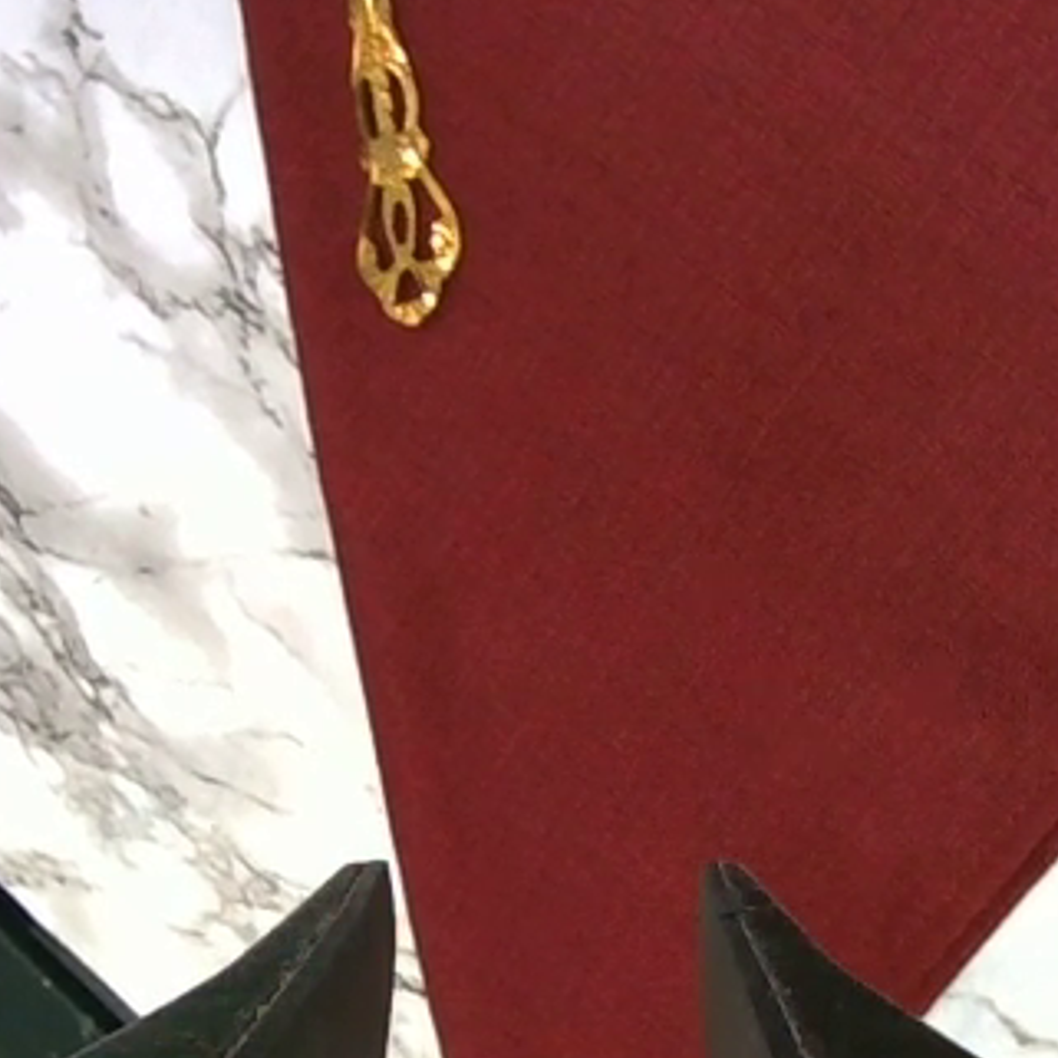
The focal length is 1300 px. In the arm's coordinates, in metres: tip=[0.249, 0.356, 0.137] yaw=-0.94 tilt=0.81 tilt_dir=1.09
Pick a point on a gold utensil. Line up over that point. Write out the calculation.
Gold utensil: pixel (407, 225)
Going straight down, the gripper lands at: (820, 735)
Error right in the picture ≈ -0.089 m
Error up in the picture ≈ 0.103 m
Picture right, in the arm's axes = (cos(yaw), sin(yaw)) = (cos(-0.94), sin(-0.94)) = (0.590, -0.808)
Picture up, in the arm's axes = (-sin(yaw), cos(yaw)) = (0.808, 0.590)
Move = error right · picture right + error up · picture up = -0.089 · (0.590, -0.808) + 0.103 · (0.808, 0.590) = (0.031, 0.133) m
New position = tip + move = (0.249, 0.356) + (0.031, 0.133) = (0.280, 0.489) m
Distance to move = √(0.031² + 0.133²) = 0.137 m
Already lined up (within 0.02 m)? 0.137 ≥ 0.02, so no
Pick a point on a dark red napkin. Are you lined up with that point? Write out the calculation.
Dark red napkin: pixel (950, 314)
Going straight down, the gripper lands at: (820, 735)
Error right in the picture ≈ 0.023 m
Error up in the picture ≈ 0.079 m
Picture right, in the arm's axes = (cos(yaw), sin(yaw)) = (cos(-0.94), sin(-0.94)) = (0.590, -0.808)
Picture up, in the arm's axes = (-sin(yaw), cos(yaw)) = (0.808, 0.590)
Move = error right · picture right + error up · picture up = 0.023 · (0.590, -0.808) + 0.079 · (0.808, 0.590) = (0.077, 0.028) m
New position = tip + move = (0.249, 0.356) + (0.077, 0.028) = (0.326, 0.384) m
Distance to move = √(0.077² + 0.028²) = 0.082 m
Lined up (within 0.02 m)? 0.082 ≥ 0.02, so no
